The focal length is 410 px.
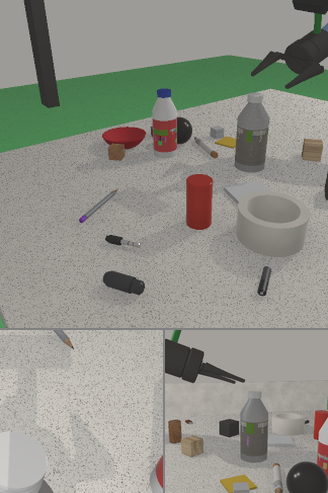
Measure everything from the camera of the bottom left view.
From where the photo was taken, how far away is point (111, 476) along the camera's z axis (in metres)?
0.384

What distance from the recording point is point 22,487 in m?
0.172

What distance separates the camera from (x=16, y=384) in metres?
0.431

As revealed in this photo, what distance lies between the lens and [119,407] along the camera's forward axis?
0.447m

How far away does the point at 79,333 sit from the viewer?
51.9 cm

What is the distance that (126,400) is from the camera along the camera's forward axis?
0.457 meters

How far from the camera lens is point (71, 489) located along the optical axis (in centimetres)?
36.3
